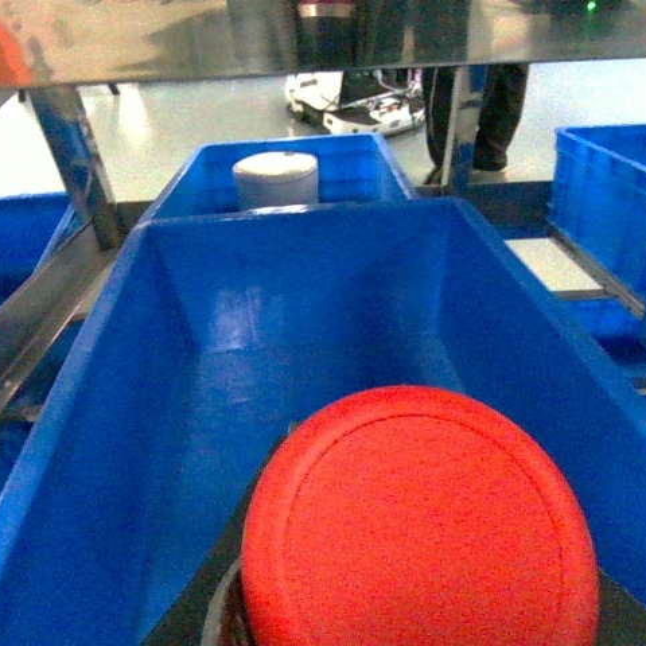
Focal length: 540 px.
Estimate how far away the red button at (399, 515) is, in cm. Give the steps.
Physical size: about 4.0 cm
Edges: (246, 515), (583, 515)
Size in pixels = 583 - 246 = 337 px
Depth = focal length * physical size / size in pixels = 540 * 4.0 / 337 = 6.4 cm
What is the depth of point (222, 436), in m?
0.55
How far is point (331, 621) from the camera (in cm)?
5.7
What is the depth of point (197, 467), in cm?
51.7
